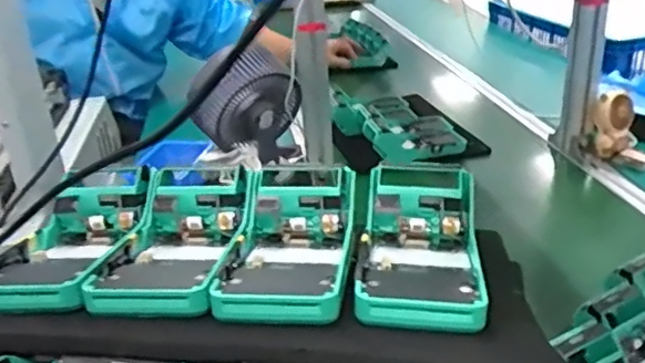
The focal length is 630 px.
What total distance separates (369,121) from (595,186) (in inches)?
15.48

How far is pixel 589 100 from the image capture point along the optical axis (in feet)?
3.343

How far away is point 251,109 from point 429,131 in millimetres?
386

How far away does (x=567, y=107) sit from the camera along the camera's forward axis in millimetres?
1073

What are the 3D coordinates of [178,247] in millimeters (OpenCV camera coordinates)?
(-105, 48, 460)

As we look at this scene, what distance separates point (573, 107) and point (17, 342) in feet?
3.162

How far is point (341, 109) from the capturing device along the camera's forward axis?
1142mm

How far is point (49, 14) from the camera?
1.206 meters

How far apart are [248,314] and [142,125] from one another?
3.751 ft

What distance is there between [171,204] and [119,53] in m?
0.984

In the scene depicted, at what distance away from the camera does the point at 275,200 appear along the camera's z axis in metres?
0.456

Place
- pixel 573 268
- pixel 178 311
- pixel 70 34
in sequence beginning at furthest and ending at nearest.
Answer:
pixel 70 34 → pixel 573 268 → pixel 178 311

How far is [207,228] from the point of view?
0.472 m

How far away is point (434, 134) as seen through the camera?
1.139 m

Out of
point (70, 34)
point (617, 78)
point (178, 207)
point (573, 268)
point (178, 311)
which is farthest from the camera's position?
point (70, 34)

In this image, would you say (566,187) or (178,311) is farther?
(566,187)

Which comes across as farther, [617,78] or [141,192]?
[617,78]

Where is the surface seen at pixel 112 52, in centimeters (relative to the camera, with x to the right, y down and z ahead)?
(-44.5, -27.4, 133.1)

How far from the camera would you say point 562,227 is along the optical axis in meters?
1.051

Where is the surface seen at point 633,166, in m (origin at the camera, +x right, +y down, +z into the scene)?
(0.504, -0.024, 1.018)

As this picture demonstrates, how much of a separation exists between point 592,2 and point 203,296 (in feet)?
2.798

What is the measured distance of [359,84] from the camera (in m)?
1.580
